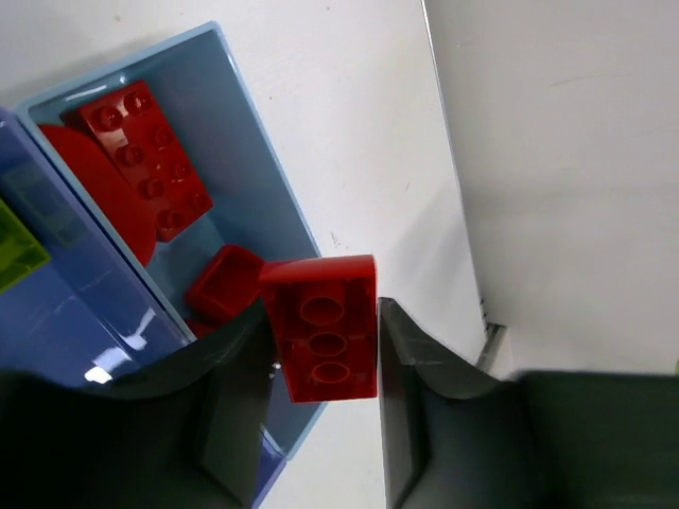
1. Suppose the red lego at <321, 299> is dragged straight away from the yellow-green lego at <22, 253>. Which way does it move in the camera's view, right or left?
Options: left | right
right
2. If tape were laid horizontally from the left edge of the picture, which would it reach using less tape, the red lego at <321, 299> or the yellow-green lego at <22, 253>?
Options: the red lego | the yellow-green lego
the yellow-green lego
